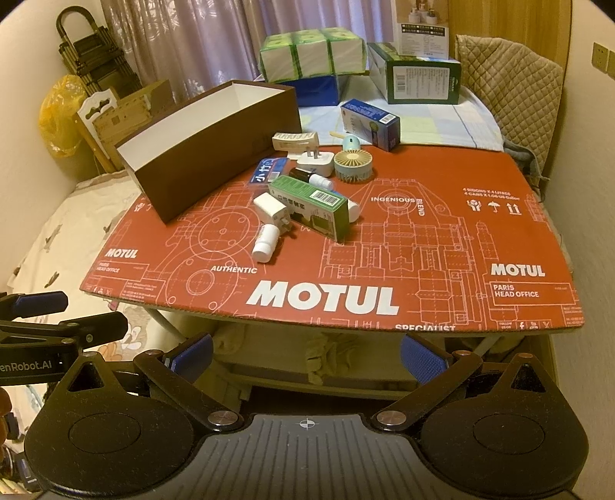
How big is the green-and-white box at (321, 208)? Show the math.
True size ≈ 12.1 cm
Edge pixels: (270, 183), (349, 223)
Size in pixels = √((349 − 270)² + (223 − 183)²) = 89 px
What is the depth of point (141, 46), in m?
1.293
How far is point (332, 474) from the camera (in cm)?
4.2
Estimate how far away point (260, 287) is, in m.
0.350
